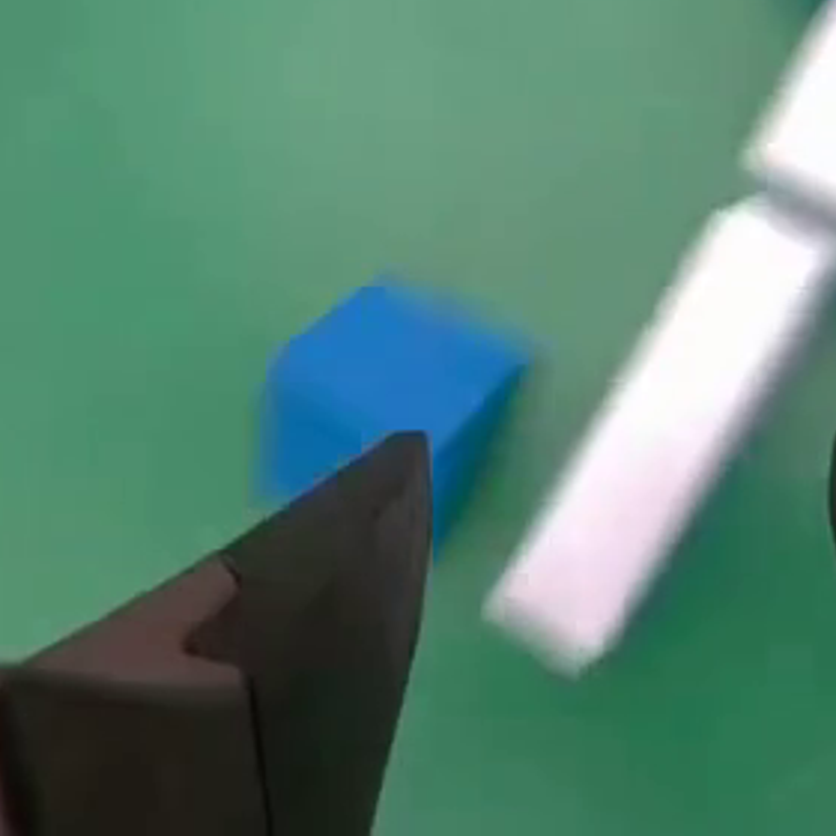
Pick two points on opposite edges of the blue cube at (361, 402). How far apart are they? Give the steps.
Physical size ≈ 3.3 cm
Edge pixels: (272, 362), (483, 456)
Size in the image = √((483 − 272)² + (456 − 362)²) = 231 px
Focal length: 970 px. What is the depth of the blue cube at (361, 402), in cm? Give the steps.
Depth = focal length × physical size / size in the image = 970 × 3.3 / 231 = 13.9 cm
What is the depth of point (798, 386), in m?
0.144
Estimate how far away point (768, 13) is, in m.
0.158
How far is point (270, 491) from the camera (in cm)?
14.9
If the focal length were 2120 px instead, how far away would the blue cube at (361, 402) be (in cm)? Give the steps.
Depth = focal length × physical size / size in the image = 2120 × 3.3 / 231 = 30.3 cm
